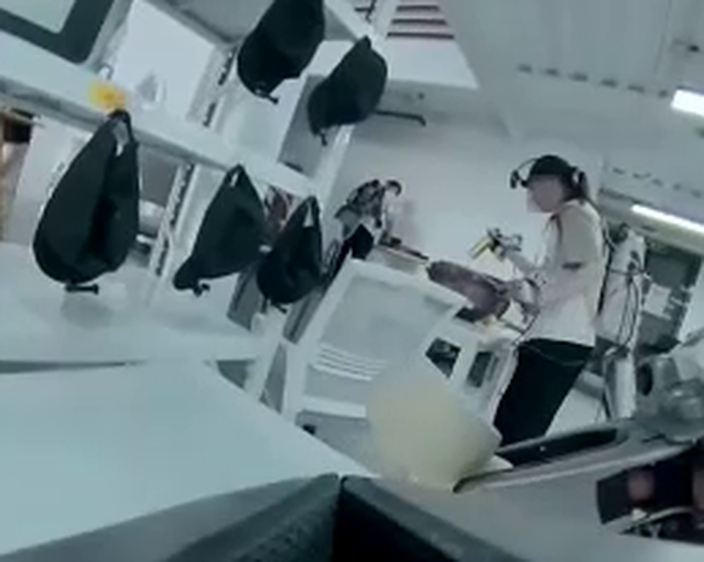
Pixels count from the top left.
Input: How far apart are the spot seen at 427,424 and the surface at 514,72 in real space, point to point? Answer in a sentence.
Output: The straight-line distance between the spot seen at 427,424 and the surface at 514,72 is 376 centimetres.
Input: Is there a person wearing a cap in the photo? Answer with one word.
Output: Yes
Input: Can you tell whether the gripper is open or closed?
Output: No, the dark parts at the bottom edge don't show clearly whether the gripper is open or closed.
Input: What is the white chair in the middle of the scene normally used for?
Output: It is normally used for sitting on.
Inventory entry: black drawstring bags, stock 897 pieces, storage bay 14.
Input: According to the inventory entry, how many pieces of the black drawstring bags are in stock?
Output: 897 pieces
